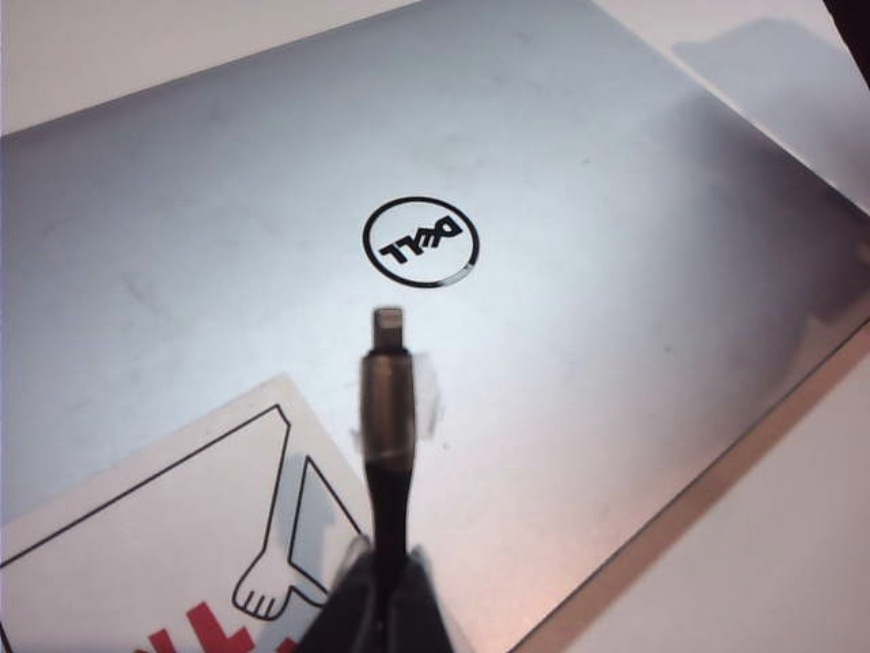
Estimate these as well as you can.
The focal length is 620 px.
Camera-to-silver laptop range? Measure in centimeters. 21.5
